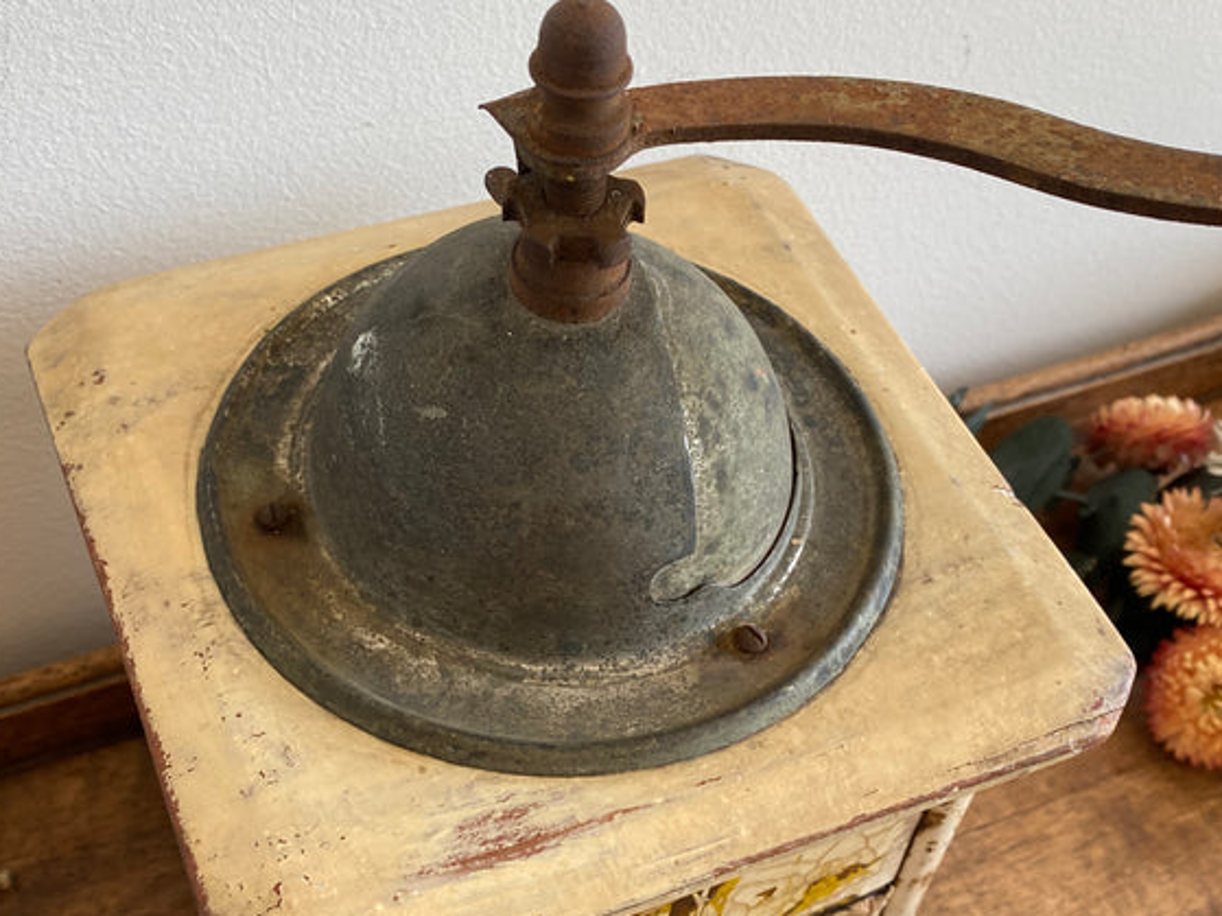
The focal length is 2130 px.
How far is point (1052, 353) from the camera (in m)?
0.56
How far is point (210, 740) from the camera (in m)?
0.33
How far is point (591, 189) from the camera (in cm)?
29.6
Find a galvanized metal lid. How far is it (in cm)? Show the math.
Pixel: (554, 477)
Edge pixels: (213, 431), (895, 530)
Size in pixels = √((895 - 213)² + (530 - 431)²) = 689 px
Actual size ≈ 10.7 cm
Depth = focal length × actual size / size in pixels = 2130 × 10.7 / 689 = 33.1 cm
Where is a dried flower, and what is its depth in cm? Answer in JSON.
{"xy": [1209, 562], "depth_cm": 48.2}
